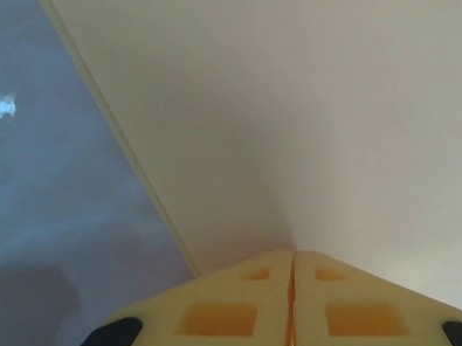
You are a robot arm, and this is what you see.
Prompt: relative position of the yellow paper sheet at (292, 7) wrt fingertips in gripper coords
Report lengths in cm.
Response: left by 0.0 cm, then up by 5.0 cm, then forward by 1.7 cm

